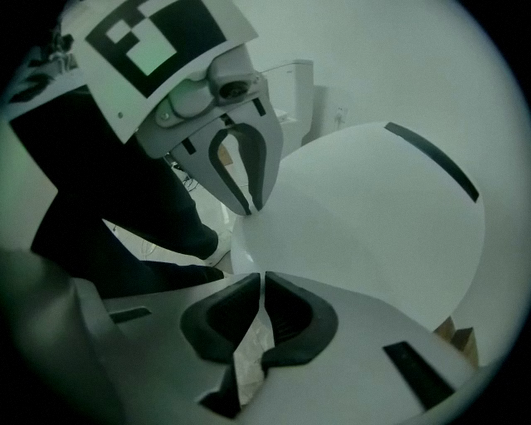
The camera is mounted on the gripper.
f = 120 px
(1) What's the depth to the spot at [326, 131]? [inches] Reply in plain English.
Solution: Roughly 26.6 inches.
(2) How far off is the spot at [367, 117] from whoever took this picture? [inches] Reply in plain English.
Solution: That's 15.7 inches.
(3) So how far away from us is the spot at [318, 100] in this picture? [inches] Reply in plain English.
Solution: Roughly 23.2 inches.
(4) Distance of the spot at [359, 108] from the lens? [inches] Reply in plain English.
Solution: Maybe 16.0 inches.
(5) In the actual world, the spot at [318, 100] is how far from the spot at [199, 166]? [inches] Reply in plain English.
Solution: Around 35.3 inches, point to point.
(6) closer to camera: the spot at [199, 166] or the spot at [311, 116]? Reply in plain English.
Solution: the spot at [199, 166]
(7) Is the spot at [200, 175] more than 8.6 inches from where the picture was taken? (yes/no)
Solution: No
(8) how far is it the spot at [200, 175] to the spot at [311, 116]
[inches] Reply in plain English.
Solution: It comes to 32.8 inches.
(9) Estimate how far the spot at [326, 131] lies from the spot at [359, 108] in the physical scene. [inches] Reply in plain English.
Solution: I get 10.8 inches.
